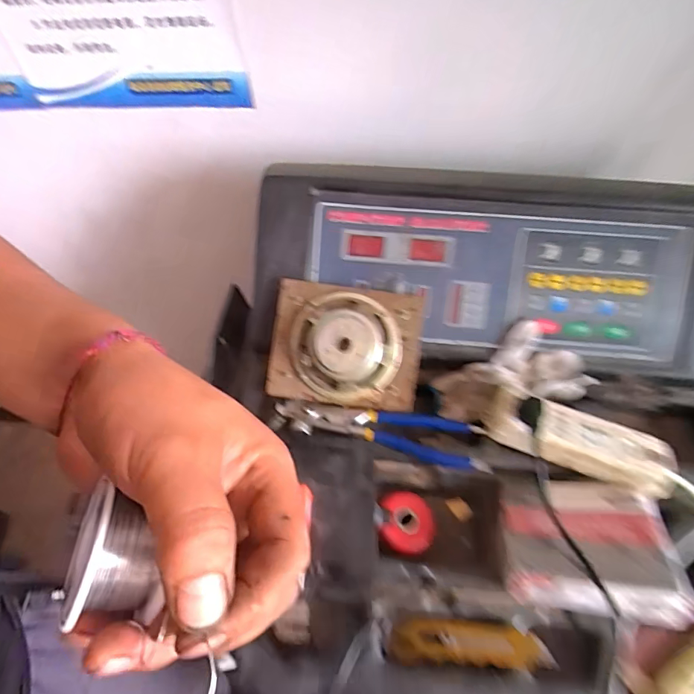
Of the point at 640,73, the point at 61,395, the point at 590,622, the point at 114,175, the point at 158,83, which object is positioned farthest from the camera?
the point at 114,175

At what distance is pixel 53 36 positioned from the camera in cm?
51.5

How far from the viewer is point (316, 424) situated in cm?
48.4

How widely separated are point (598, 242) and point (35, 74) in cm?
73.8

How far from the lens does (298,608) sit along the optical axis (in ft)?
1.43

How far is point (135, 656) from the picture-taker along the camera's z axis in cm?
14.9

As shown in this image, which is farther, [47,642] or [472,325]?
[472,325]

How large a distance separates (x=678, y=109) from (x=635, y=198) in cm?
14.8

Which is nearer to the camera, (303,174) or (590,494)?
(590,494)

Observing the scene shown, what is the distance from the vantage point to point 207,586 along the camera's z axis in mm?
134

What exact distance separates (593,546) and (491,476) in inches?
4.50

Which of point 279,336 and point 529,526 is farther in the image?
point 279,336

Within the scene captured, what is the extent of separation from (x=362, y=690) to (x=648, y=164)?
728 mm

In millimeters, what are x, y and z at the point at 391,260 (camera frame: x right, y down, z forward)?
(52, -101, 499)

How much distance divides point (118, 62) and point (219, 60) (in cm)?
13.4

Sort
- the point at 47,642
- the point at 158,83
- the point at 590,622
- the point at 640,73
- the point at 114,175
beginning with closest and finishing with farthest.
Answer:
the point at 47,642 → the point at 590,622 → the point at 640,73 → the point at 158,83 → the point at 114,175

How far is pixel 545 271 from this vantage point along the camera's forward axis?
499mm

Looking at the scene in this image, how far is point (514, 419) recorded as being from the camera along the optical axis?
0.45m

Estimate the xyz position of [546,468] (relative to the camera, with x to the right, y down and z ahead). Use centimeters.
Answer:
(21.3, 12.9, 45.1)

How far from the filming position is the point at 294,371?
1.629 feet

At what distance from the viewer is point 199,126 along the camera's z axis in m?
0.61

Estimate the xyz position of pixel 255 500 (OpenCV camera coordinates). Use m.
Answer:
(-0.037, 0.062, 0.170)

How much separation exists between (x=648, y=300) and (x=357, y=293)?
1.107 ft
